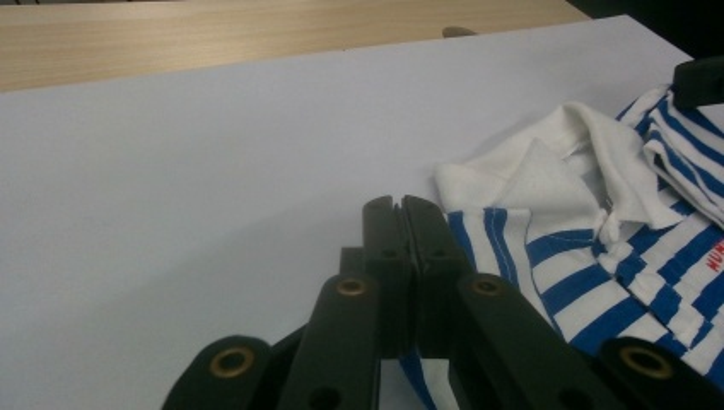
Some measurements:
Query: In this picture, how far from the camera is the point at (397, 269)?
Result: The point at (397, 269) sits about 7.9 cm away.
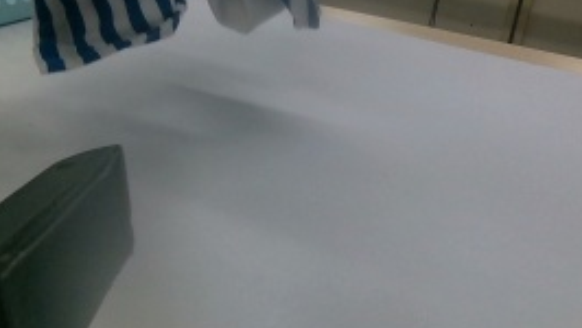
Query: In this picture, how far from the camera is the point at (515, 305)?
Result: The point at (515, 305) sits about 19.4 cm away.
